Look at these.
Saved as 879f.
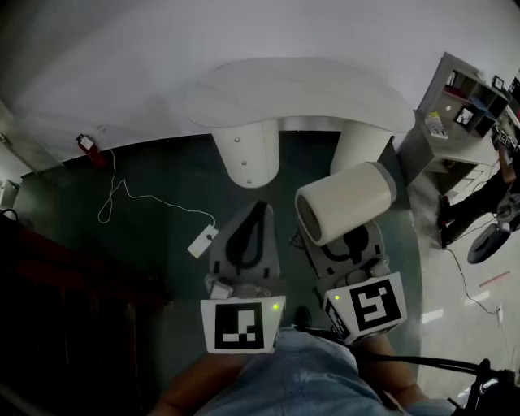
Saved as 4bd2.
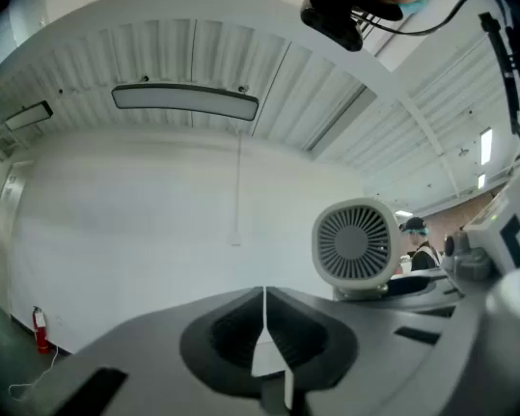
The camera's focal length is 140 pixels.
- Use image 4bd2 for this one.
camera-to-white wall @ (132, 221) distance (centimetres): 104
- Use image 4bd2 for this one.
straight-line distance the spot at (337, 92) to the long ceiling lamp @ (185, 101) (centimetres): 141
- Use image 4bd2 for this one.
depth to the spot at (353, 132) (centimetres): 163
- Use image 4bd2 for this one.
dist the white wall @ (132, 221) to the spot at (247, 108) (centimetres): 134
